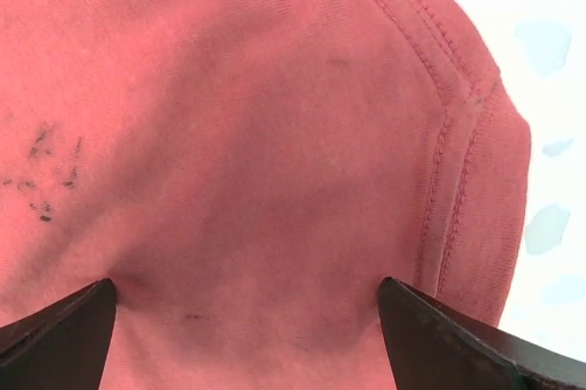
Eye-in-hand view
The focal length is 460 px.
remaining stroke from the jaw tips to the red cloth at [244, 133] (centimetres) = 2.6
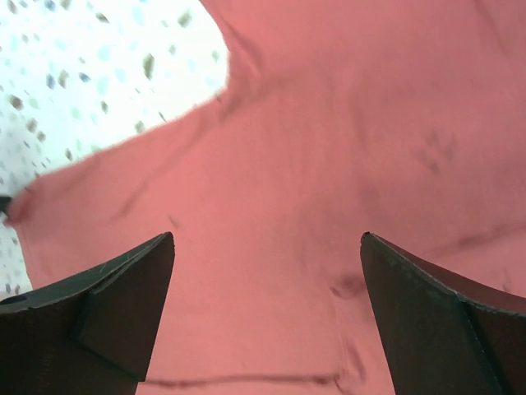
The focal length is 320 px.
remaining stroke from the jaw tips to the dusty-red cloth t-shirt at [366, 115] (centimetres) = 12.7
